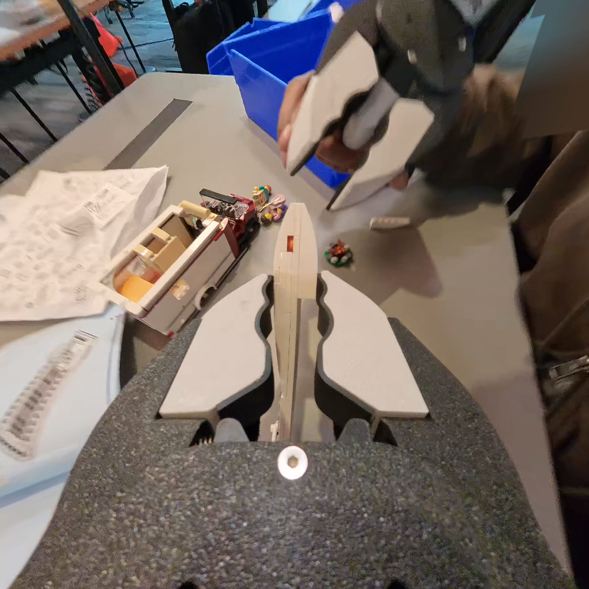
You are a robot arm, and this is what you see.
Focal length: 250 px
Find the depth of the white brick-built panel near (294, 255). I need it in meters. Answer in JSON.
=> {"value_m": 0.127}
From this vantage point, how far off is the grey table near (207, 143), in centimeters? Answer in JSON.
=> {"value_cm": 43.8}
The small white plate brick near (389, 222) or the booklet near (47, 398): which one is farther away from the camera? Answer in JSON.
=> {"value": "small white plate brick"}
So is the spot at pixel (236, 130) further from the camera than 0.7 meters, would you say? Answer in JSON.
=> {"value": false}
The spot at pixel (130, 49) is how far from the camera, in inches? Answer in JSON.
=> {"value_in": 123.4}
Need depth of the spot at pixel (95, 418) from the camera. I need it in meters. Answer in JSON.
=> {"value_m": 0.185}
